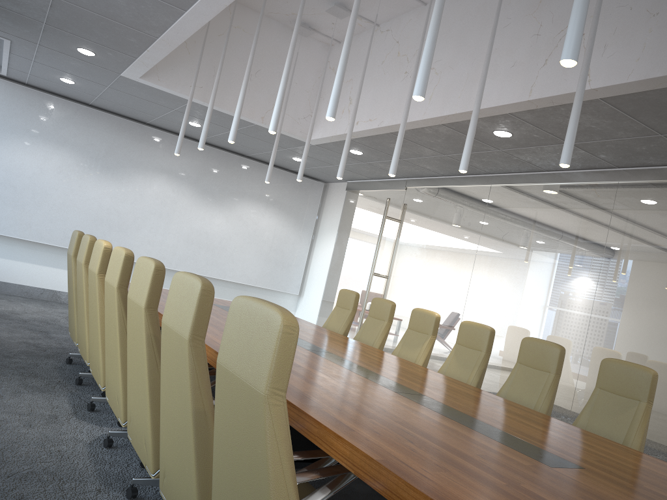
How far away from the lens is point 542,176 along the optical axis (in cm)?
764

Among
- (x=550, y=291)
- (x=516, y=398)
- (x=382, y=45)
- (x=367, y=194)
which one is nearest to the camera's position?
(x=516, y=398)

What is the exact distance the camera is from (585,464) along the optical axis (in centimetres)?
291

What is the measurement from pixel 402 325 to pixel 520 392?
14.5ft

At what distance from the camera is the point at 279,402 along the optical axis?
174 centimetres

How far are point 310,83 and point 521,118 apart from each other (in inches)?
156

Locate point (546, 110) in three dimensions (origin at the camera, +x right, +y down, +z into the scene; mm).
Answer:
(1999, -1314, 5430)

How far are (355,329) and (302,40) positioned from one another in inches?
198

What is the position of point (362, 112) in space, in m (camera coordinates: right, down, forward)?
(0.39, -1.84, 7.70)

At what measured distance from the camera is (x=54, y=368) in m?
5.81

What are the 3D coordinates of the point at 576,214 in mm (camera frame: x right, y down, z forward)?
(2990, -438, 7119)

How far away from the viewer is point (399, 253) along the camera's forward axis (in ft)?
32.6

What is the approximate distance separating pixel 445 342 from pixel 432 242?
5.43 feet

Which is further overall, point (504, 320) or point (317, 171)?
point (317, 171)

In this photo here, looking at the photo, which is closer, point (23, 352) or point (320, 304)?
point (23, 352)

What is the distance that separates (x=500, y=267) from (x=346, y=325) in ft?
7.52

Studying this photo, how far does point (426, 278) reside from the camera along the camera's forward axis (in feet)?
30.1

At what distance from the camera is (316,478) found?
7.83 ft

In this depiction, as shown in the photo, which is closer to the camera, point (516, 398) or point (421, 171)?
point (516, 398)

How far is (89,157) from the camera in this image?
10.1 meters

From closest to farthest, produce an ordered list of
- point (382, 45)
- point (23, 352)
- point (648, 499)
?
point (648, 499) < point (23, 352) < point (382, 45)

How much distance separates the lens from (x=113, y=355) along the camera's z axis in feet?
12.9

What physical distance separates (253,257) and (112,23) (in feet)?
21.4
